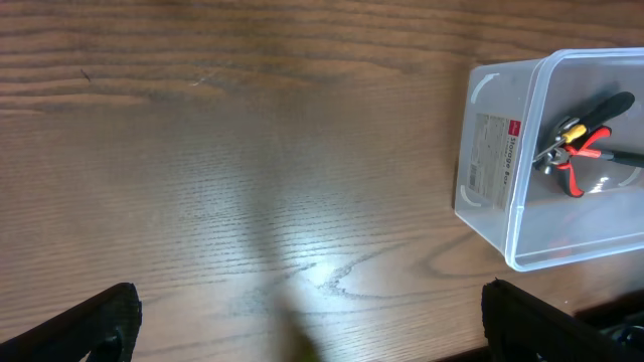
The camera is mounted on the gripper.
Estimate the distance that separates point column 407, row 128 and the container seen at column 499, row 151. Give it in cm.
That's roughly 8.7 centimetres.

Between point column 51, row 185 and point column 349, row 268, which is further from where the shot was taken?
Point column 349, row 268 is farther.

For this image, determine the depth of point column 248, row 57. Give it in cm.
It's about 27.1 centimetres away.

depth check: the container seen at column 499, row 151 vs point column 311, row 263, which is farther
Point column 311, row 263 is farther.

